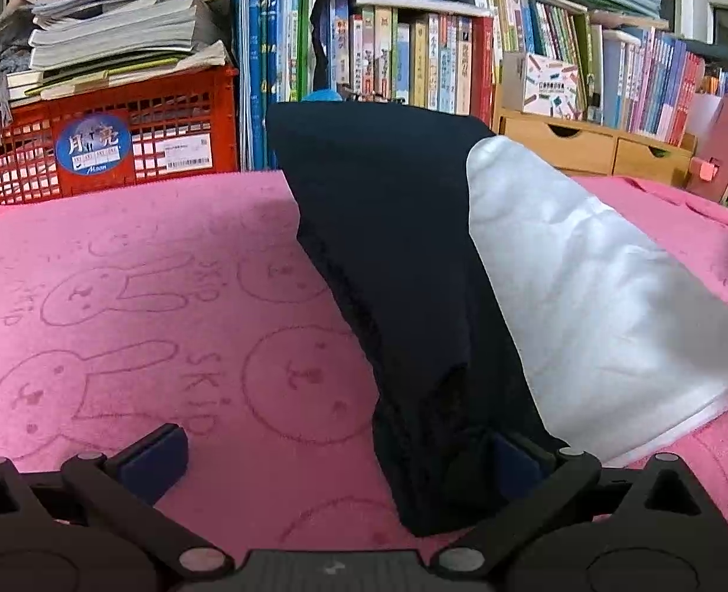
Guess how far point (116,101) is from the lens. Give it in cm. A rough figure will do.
roughly 42 cm

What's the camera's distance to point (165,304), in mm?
roughly 230 mm

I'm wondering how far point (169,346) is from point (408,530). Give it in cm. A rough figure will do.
roughly 14 cm

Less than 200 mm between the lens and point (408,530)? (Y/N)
Y

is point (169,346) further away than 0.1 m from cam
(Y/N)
Y

